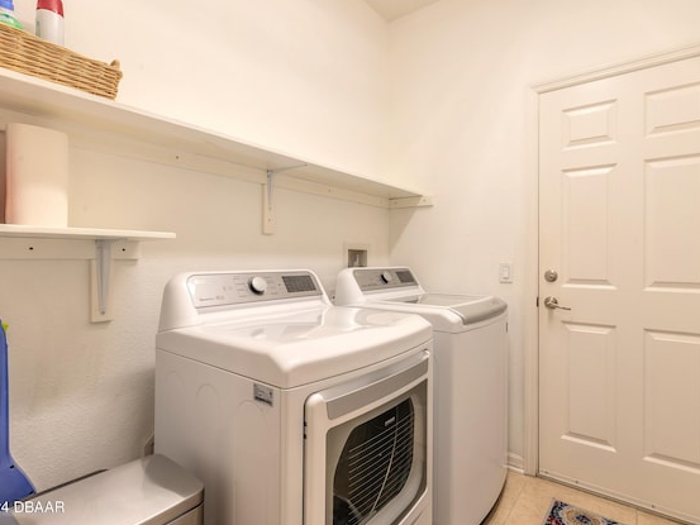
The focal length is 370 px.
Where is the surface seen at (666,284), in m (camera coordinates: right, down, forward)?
(1.48, 0.10, 1.65)

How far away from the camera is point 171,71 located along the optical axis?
4.77ft

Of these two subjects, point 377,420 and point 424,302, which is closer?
point 377,420

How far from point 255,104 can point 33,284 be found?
1.12 m

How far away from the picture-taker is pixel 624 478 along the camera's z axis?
173cm

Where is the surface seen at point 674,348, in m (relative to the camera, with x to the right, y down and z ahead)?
(1.50, 0.40, 1.63)

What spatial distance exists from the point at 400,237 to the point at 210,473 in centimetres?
185

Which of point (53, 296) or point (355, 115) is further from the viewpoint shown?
point (355, 115)

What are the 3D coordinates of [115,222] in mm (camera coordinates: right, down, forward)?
(-800, -140, 1306)

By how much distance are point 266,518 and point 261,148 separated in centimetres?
117

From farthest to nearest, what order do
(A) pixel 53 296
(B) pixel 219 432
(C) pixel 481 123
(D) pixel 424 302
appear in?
(C) pixel 481 123 > (D) pixel 424 302 > (A) pixel 53 296 > (B) pixel 219 432

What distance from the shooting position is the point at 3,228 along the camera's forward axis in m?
0.86

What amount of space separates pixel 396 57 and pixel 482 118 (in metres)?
0.85

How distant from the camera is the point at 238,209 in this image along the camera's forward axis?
167cm

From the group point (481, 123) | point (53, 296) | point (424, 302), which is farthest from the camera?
point (481, 123)

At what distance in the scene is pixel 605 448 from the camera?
1784mm

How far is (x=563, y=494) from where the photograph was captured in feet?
5.96

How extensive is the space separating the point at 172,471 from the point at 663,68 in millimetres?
2496

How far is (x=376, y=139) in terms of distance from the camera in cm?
251

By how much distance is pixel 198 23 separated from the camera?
152 cm

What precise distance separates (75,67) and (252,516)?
1204 millimetres

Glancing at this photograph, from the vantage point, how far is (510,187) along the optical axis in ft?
6.79

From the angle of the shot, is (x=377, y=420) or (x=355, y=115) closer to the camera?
(x=377, y=420)
